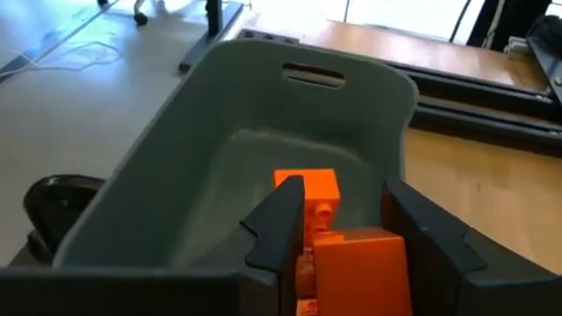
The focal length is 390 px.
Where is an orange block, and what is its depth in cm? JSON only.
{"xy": [362, 278], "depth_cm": 7.4}
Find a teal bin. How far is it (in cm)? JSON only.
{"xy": [250, 119], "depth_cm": 31.5}
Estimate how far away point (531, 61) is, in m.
0.461
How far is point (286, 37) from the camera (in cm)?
41.0
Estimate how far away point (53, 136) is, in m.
1.443
